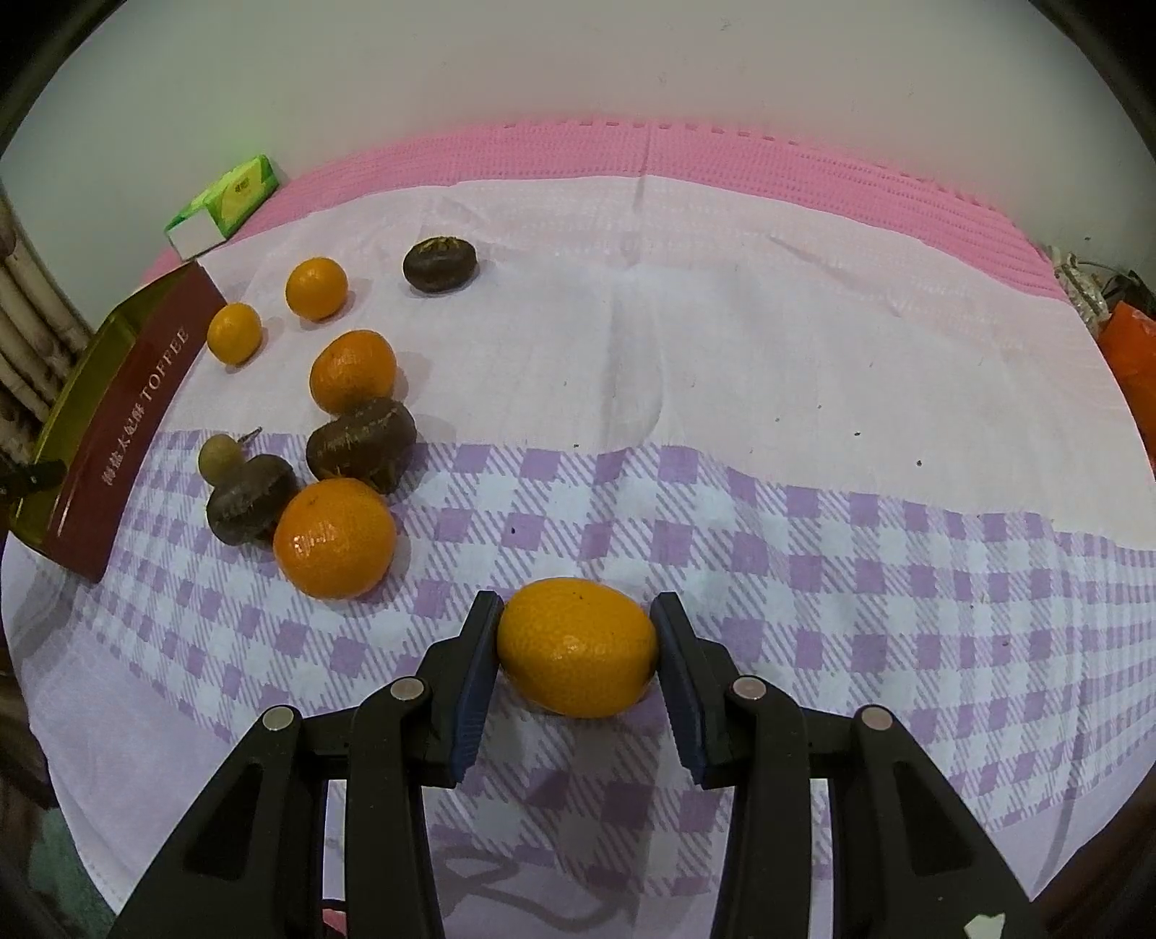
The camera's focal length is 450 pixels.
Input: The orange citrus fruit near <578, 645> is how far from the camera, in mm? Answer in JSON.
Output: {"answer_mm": 95}
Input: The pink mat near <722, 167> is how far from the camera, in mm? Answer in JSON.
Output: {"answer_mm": 266}
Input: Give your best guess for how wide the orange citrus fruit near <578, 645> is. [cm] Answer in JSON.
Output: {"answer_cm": 3.9}
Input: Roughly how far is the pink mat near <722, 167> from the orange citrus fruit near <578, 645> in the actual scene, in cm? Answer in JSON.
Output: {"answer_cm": 35.3}
